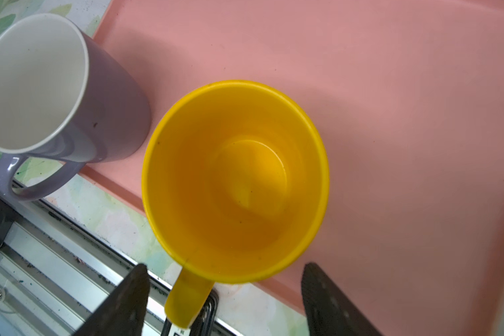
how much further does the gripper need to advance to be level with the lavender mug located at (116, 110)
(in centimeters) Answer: ~9.6 cm
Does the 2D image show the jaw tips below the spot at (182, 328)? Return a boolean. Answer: False
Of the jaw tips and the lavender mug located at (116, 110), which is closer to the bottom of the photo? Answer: The jaw tips
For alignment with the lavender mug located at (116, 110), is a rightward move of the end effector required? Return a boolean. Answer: False
